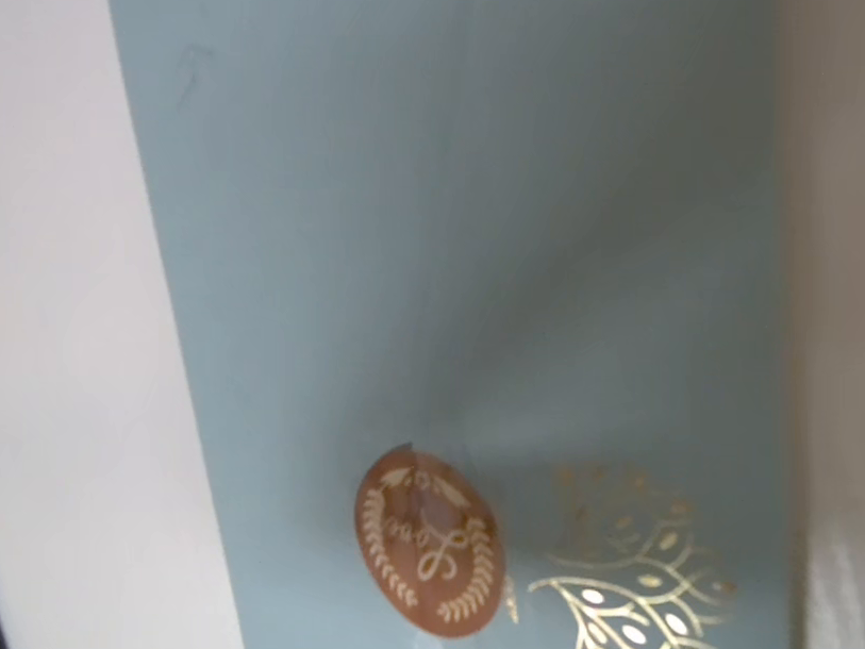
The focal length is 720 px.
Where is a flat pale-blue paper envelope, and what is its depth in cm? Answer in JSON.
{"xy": [459, 184], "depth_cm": 10.0}
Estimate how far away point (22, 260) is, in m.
0.16
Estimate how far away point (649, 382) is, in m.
0.09
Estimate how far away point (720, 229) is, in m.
0.09
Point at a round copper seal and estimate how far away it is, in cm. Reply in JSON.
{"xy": [426, 545], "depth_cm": 12.1}
